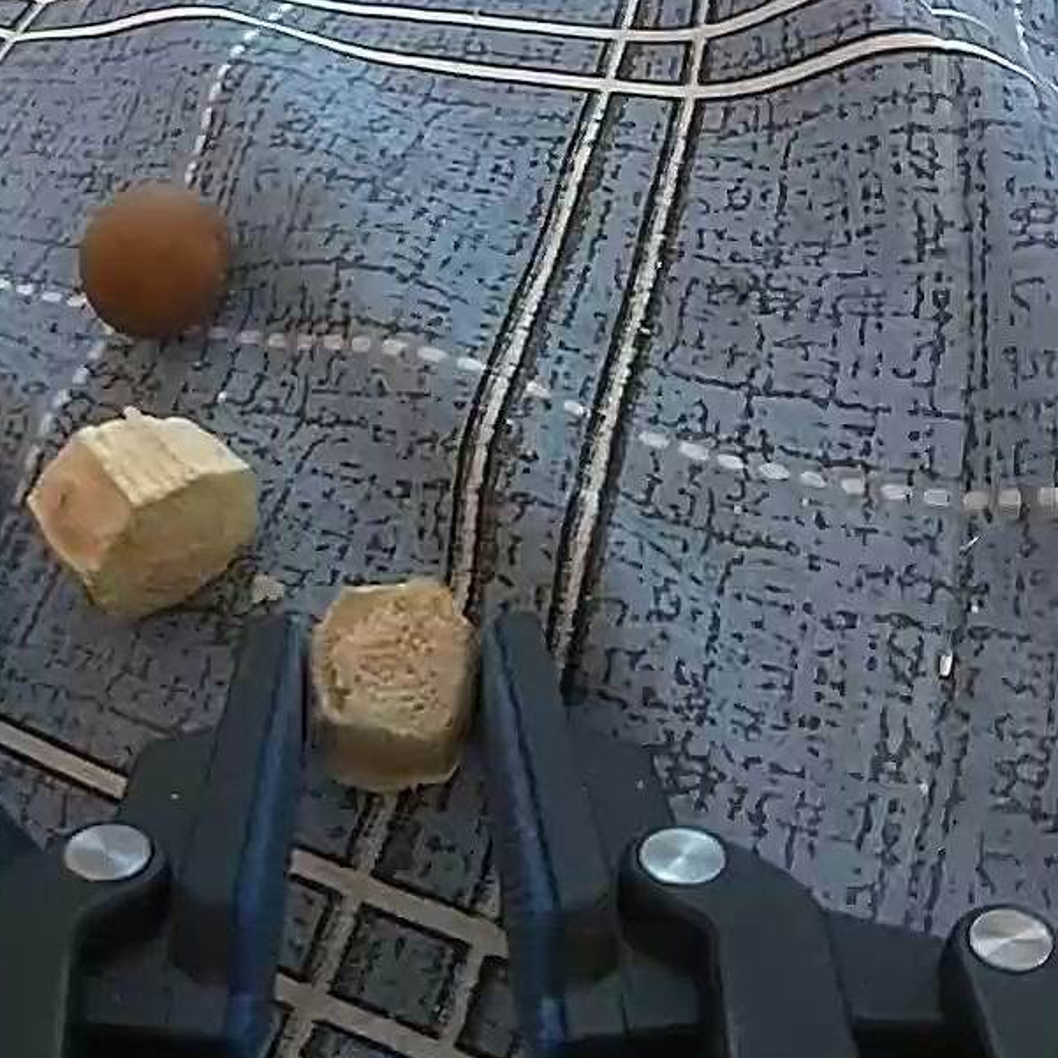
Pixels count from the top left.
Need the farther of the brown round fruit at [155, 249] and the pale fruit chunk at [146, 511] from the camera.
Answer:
brown round fruit
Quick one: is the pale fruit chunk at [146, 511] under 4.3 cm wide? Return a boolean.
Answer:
true
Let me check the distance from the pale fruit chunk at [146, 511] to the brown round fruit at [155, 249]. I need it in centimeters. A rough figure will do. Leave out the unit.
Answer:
5
